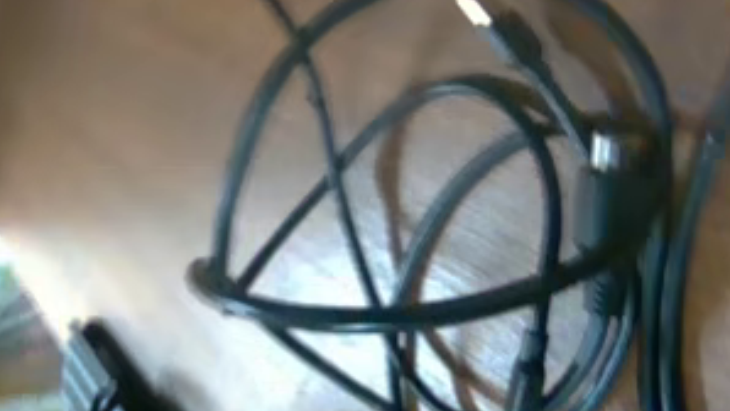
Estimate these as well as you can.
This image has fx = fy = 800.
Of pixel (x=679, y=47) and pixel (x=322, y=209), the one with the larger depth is pixel (x=322, y=209).
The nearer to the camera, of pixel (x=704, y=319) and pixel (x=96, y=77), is pixel (x=704, y=319).
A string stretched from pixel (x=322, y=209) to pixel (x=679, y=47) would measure 6.9 inches.
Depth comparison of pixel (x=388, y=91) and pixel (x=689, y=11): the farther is pixel (x=388, y=91).
